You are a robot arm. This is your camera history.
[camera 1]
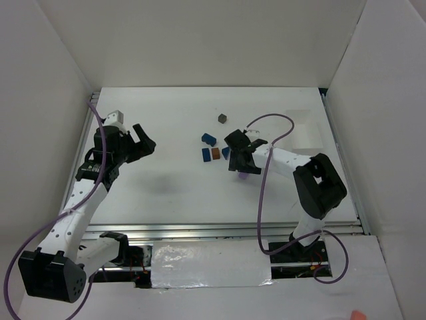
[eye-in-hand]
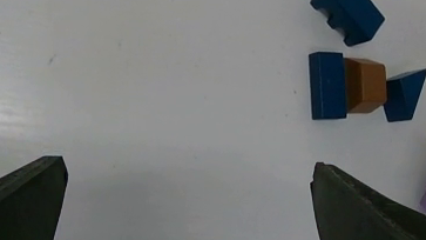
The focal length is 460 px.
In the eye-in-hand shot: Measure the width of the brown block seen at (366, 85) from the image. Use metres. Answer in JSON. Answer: {"result_m": 0.036}
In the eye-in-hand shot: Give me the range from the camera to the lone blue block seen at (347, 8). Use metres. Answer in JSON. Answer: {"result_m": 0.401}
